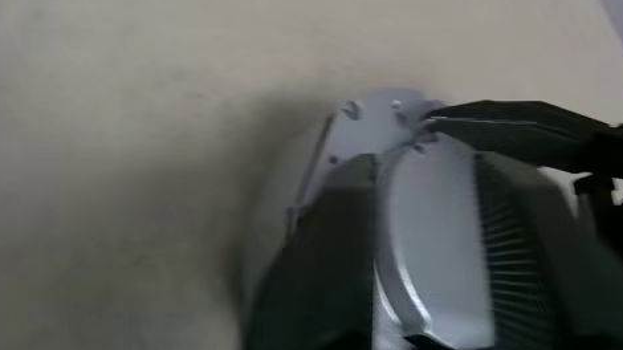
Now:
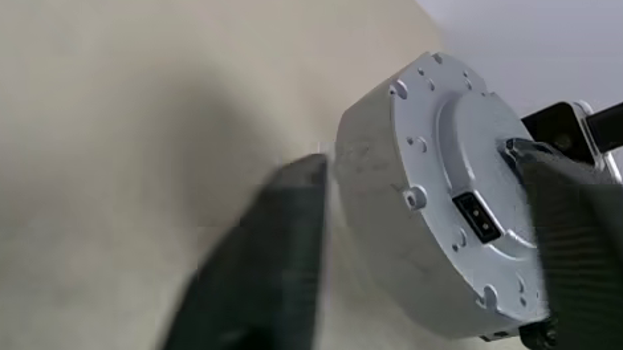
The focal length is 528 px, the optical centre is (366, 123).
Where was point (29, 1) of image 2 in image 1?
out of view
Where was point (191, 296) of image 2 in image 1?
on the gripper
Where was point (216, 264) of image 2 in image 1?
on the gripper
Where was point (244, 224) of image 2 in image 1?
on the gripper
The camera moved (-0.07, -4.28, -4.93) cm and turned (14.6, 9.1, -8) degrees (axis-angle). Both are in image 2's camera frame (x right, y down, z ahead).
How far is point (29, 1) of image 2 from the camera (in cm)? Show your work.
In image 1: out of view, so can't triangulate
Depth by eye: about 18.7 cm
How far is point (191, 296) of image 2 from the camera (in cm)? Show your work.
In image 1: it moves with the camera, so can't triangulate
Depth by eye: about 6.9 cm
